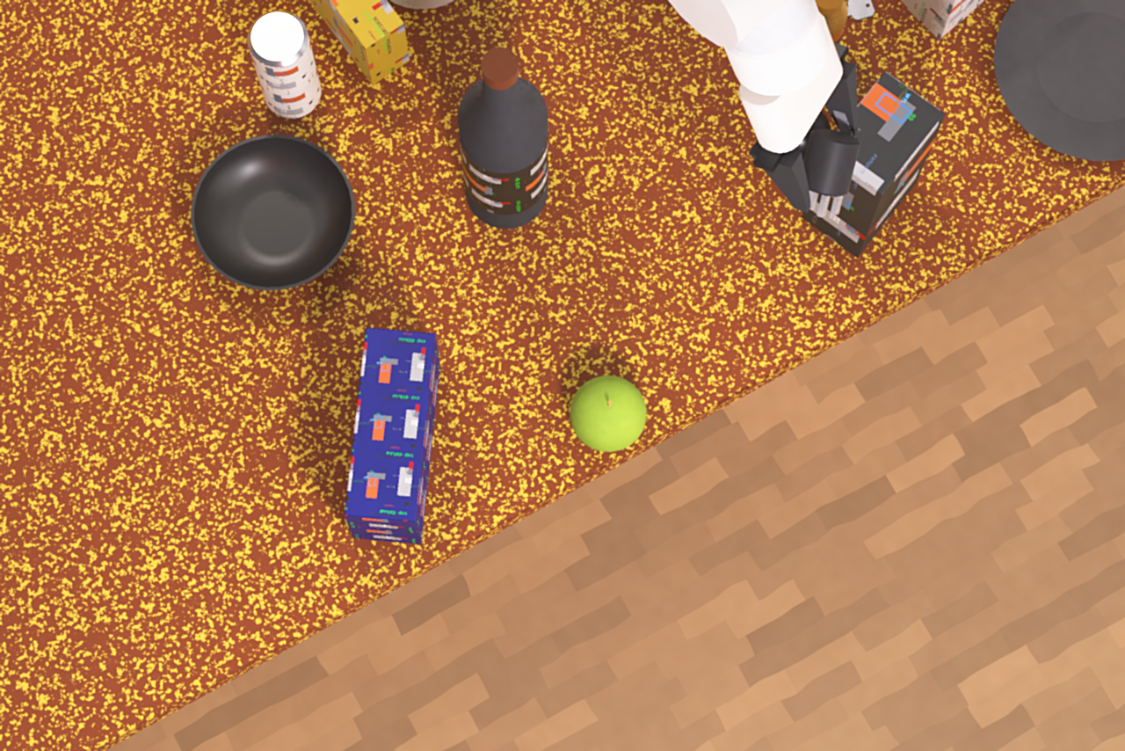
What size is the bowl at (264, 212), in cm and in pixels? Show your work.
Physical size ≈ 14.7 cm
Endpoints: (191, 212), (354, 212)
Size in pixels = 354 − 191 = 163 px
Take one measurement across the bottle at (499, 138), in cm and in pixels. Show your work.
Physical size ≈ 7.4 cm
Endpoints: (460, 138), (547, 138)
Size in pixels = 547 − 460 = 87 px
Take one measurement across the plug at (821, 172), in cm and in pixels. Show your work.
Physical size ≈ 3.5 cm
Endpoints: (805, 168), (850, 179)
Size in pixels = √((850 − 805)² + (179 − 168)²) = 46 px
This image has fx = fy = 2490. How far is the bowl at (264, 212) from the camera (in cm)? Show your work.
Depth = focal length × physical size ÷ size in pixels = 2490 × 14.7 ÷ 163 = 224.6 cm
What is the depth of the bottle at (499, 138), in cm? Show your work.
Depth = focal length × physical size ÷ size in pixels = 2490 × 7.4 ÷ 87 = 211.8 cm
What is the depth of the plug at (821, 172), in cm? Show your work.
Depth = focal length × physical size ÷ size in pixels = 2490 × 3.5 ÷ 46 = 189.5 cm
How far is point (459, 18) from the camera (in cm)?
231.9
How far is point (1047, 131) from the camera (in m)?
2.278
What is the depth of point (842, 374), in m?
2.963
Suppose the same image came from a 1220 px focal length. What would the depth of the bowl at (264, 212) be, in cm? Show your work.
Depth = focal length × physical size ÷ size in pixels = 1220 × 14.7 ÷ 163 = 110.0 cm
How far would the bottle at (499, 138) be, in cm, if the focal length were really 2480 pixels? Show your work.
Depth = focal length × physical size ÷ size in pixels = 2480 × 7.4 ÷ 87 = 210.9 cm
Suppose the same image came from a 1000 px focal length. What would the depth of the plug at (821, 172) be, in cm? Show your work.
Depth = focal length × physical size ÷ size in pixels = 1000 × 3.5 ÷ 46 = 76.1 cm
